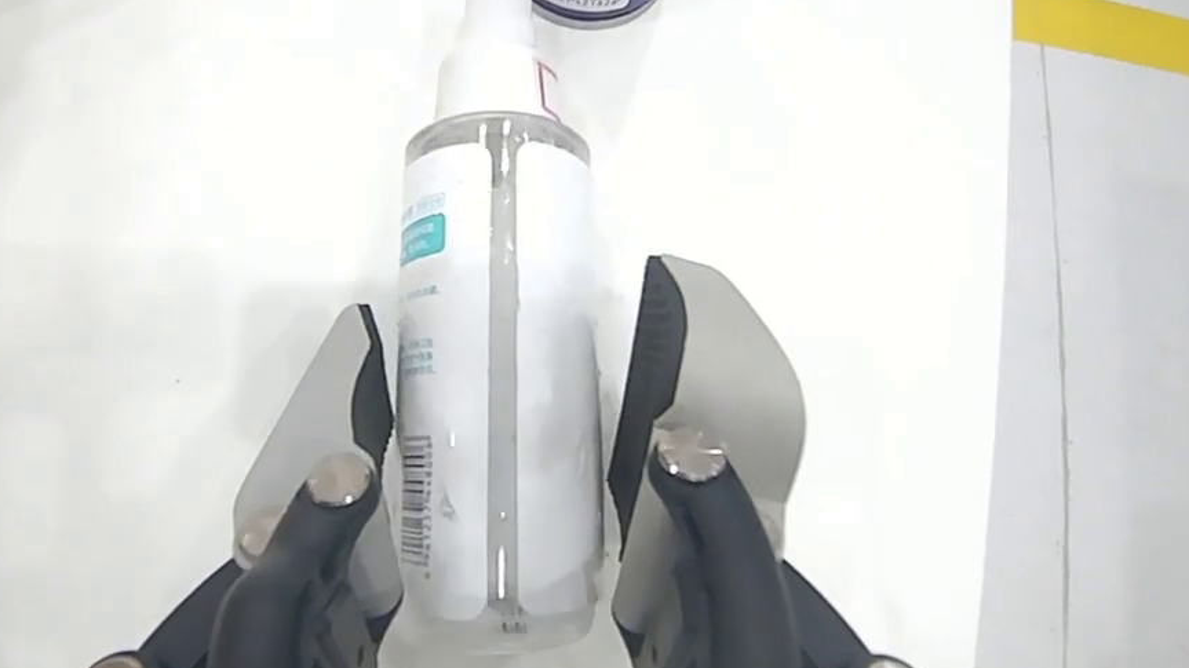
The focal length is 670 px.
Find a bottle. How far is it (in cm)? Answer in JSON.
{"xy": [495, 419], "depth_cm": 10.2}
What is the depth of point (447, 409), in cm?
10.2
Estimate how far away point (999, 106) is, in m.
0.166
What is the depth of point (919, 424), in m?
0.148
